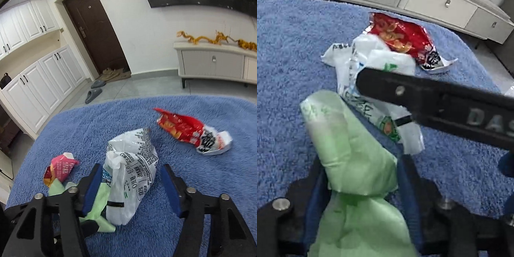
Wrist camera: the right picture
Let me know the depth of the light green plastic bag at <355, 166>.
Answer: That's 9.7 centimeters.
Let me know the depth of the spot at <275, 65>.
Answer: That's 15.5 centimeters.
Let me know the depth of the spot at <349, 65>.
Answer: That's 15.3 centimeters.
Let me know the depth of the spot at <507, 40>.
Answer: That's 178.6 centimeters.
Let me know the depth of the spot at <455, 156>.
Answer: That's 18.1 centimeters.
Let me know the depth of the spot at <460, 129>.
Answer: That's 8.0 centimeters.
